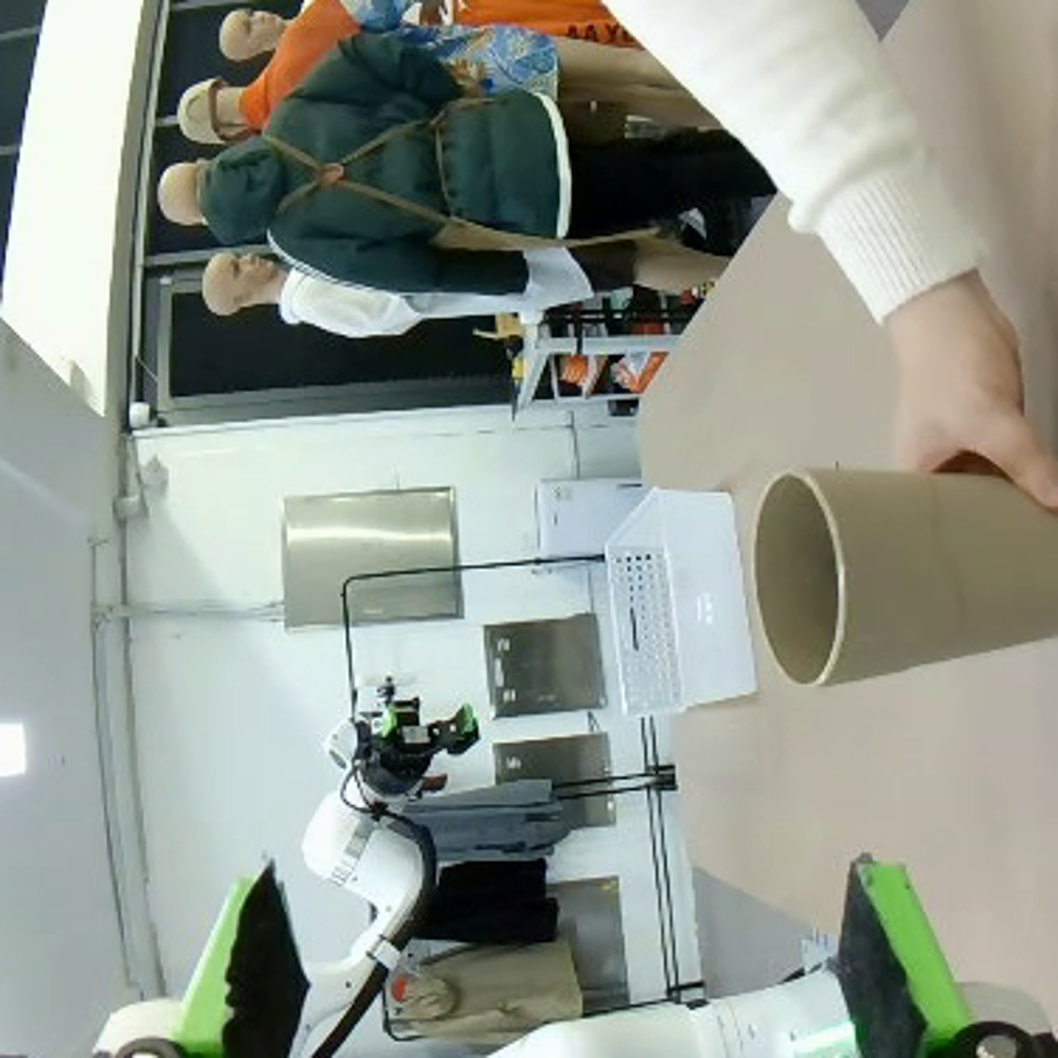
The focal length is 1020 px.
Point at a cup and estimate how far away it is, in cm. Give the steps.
Location: (952, 575)
Edges: (931, 477), (966, 653)
Size in pixels = sqrt((966 - 931)^2 + (653 - 477)^2) = 179 px
Physical size: about 7.2 cm
Depth = focal length * physical size / size in pixels = 1020 * 7.2 / 179 = 41.0 cm
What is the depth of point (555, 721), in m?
4.27
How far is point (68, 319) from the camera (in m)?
3.71
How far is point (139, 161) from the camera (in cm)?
396.8
